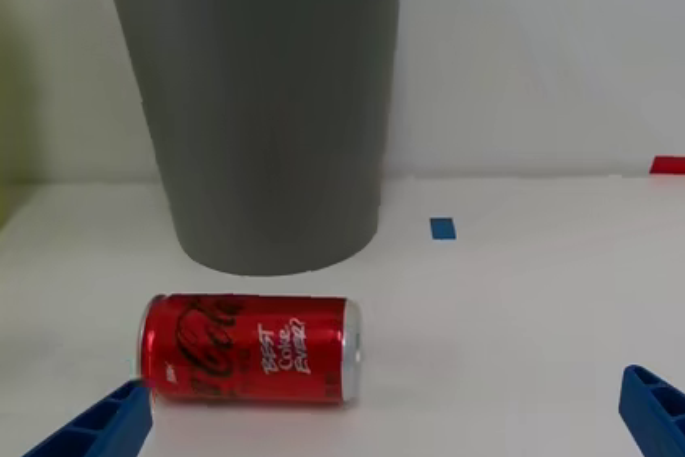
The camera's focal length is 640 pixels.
Determine whether the red can is narrower than 5 inches. Return JSON. -> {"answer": true}
The red can, length end to end in inches? Return JSON. -> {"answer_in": 4.2}
Depth reading at the gray bin in inches? Return JSON. -> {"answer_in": 14.9}
